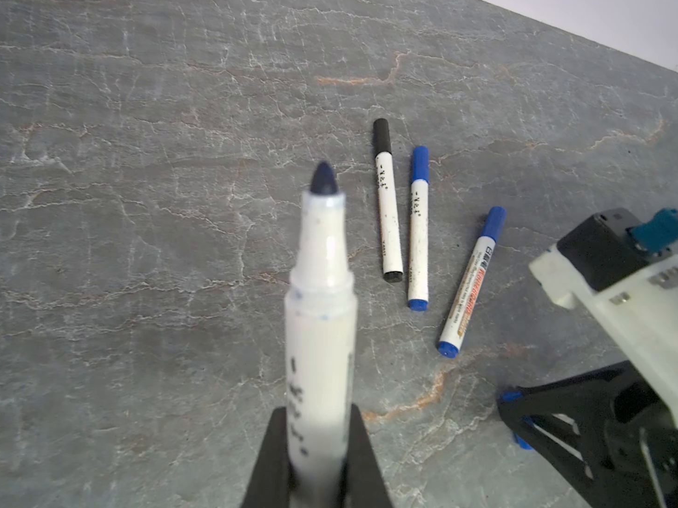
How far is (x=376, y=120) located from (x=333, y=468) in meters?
0.267

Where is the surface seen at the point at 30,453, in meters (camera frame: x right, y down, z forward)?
(-0.159, 0.096, 0.148)

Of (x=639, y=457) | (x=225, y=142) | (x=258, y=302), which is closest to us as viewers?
(x=639, y=457)

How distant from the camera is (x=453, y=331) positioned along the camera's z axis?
239mm

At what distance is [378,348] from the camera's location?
230 mm

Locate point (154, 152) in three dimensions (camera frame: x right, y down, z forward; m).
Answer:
(-0.135, -0.069, 0.215)

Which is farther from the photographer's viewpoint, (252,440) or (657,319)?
(252,440)

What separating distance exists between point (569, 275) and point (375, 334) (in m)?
0.118

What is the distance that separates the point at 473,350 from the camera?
0.256 m

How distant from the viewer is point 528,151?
35.2 centimetres

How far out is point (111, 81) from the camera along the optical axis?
0.219 meters

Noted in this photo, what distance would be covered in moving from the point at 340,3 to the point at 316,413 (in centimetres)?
38.4

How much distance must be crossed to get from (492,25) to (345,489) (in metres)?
0.497

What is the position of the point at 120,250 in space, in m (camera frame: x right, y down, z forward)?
(-0.141, -0.002, 0.189)

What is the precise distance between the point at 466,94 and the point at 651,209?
0.246 meters

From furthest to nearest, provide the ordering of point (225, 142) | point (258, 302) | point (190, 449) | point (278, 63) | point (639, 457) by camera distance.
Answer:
1. point (278, 63)
2. point (225, 142)
3. point (258, 302)
4. point (190, 449)
5. point (639, 457)

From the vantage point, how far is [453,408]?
0.772 feet

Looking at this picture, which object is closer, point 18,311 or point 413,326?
point 18,311

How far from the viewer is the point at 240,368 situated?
0.194 meters

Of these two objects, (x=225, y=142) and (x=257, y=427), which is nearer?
(x=257, y=427)

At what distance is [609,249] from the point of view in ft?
0.555

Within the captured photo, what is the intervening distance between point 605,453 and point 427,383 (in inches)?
3.68

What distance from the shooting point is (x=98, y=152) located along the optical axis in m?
0.201
